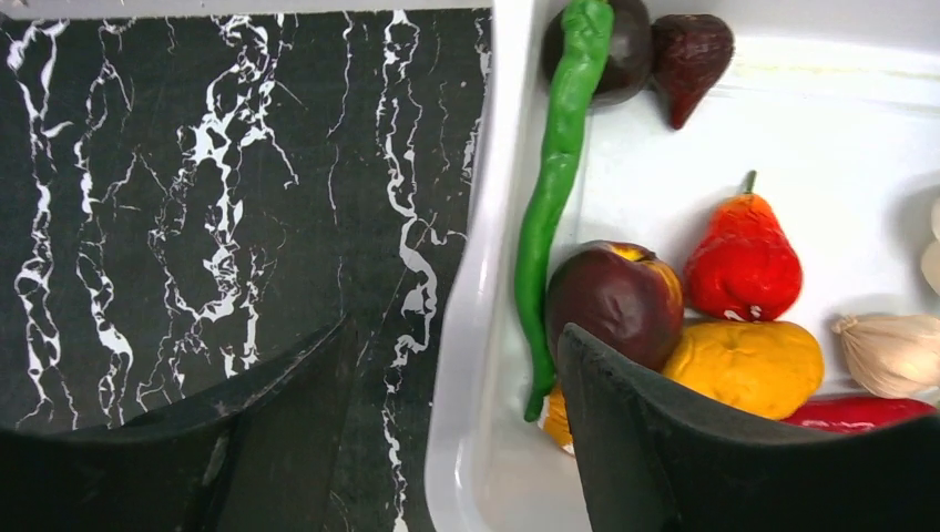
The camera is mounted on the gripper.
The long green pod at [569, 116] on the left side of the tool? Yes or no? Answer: No
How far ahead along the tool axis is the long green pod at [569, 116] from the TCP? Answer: 12.7 cm
